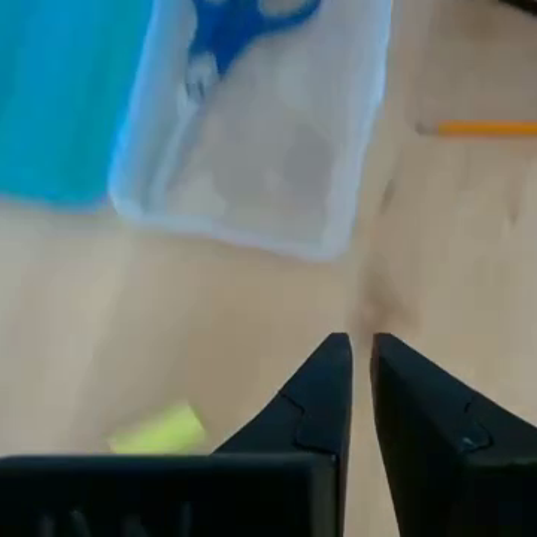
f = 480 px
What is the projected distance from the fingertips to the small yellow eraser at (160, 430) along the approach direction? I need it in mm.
Roughly 139 mm
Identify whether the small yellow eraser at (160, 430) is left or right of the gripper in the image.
Left
